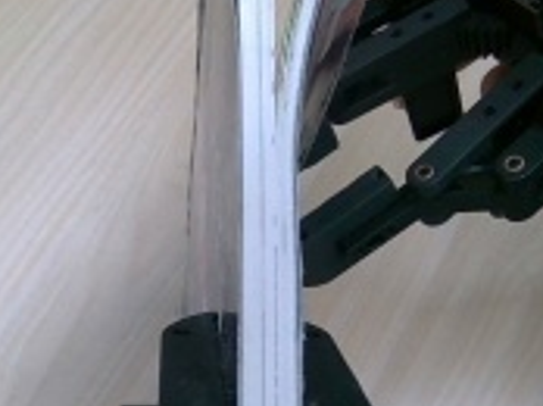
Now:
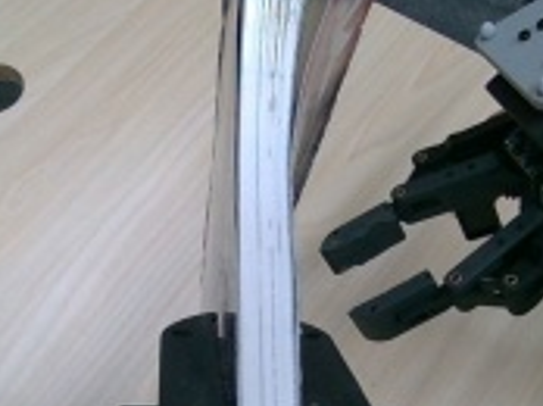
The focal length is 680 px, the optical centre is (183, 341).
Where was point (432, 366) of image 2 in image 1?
[361, 308]
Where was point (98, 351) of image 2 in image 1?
out of view
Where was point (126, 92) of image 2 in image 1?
out of view
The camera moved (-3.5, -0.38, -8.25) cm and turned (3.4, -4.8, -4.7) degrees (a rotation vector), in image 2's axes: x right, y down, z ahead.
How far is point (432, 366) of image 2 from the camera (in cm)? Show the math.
Match in image 1: (361, 308)
Lens distortion: small
Without the rotation = (361, 308) rotated by (-3.4, 4.8, 4.7) degrees = (424, 365)
Shift in x = 424 − 432 = -8 px, too small to triangulate
Estimated depth ≈ 42.9 cm
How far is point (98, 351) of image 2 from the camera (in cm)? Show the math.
Match in image 1: out of view, so can't triangulate
Estimated depth ≈ 44.1 cm
